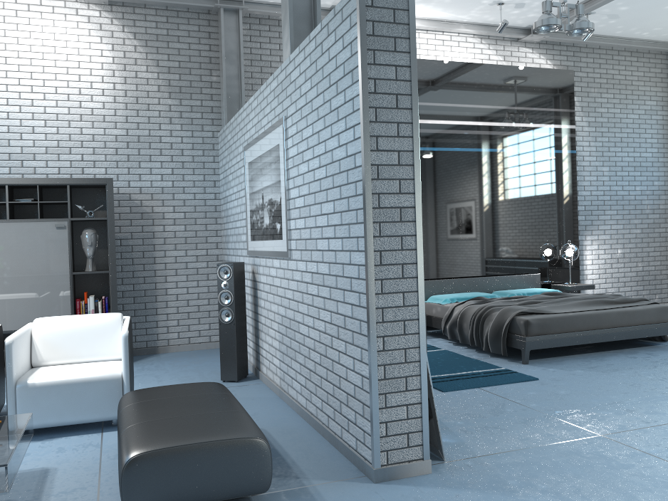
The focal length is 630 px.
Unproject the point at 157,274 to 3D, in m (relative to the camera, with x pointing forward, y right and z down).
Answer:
(7.16, -1.99, 0.27)

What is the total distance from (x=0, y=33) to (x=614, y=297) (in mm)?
7128

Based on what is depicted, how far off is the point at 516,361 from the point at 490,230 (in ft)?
9.15

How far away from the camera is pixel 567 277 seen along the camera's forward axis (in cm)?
882

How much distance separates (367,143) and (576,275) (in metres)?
6.66

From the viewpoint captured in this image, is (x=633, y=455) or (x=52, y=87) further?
(x=52, y=87)

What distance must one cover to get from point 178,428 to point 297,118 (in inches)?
85.4

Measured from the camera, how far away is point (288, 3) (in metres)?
4.44

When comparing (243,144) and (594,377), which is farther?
(243,144)

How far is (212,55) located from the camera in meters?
7.34

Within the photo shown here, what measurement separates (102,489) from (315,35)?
278 cm

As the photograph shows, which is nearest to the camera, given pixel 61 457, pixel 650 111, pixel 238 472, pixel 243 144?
pixel 238 472

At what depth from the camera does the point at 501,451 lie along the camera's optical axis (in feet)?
11.6

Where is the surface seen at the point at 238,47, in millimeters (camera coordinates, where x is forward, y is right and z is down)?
(7224, -1095, -2326)

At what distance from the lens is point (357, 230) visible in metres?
3.27

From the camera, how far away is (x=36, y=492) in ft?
10.5

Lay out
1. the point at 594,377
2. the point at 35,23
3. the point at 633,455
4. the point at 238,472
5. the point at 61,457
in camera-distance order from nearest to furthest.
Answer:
the point at 238,472 < the point at 633,455 < the point at 61,457 < the point at 594,377 < the point at 35,23

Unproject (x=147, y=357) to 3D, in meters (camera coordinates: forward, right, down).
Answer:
(6.94, -2.04, 1.17)

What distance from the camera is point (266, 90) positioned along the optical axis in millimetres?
5029

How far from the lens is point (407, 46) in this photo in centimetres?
321

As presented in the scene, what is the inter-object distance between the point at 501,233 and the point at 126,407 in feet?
20.0

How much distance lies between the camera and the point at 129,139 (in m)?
7.05
